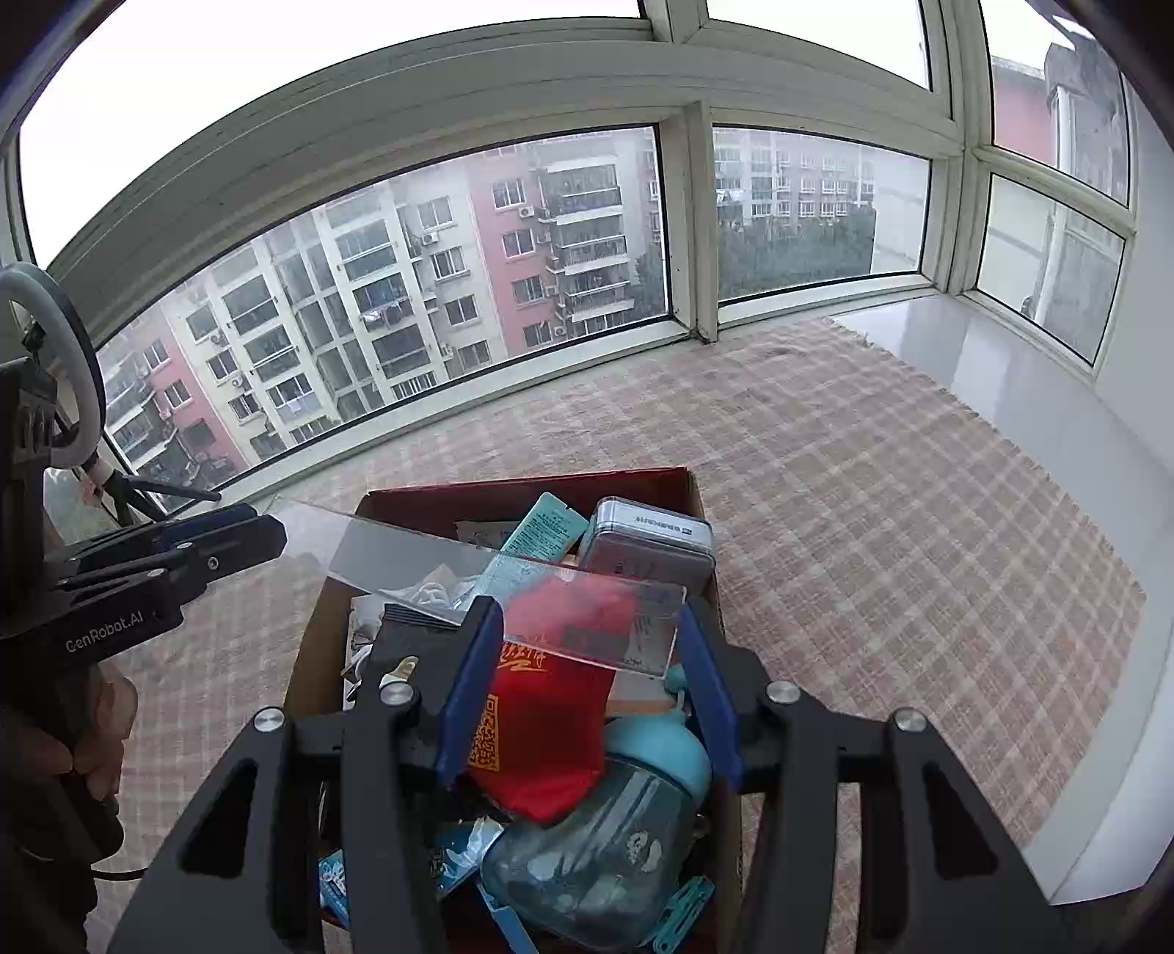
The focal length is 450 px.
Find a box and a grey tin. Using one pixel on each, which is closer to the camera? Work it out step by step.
Box: at (530, 483), depth ≈ 31.1 cm
Grey tin: at (646, 543), depth ≈ 22.4 cm
Comparison: 22.4 < 31.1
Closer to the camera: grey tin
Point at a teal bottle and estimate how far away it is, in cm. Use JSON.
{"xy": [596, 850], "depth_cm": 13.0}
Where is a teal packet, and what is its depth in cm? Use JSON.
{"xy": [538, 531], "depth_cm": 28.3}
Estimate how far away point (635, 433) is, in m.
0.475
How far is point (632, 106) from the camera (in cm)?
36.5
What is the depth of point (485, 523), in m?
0.332
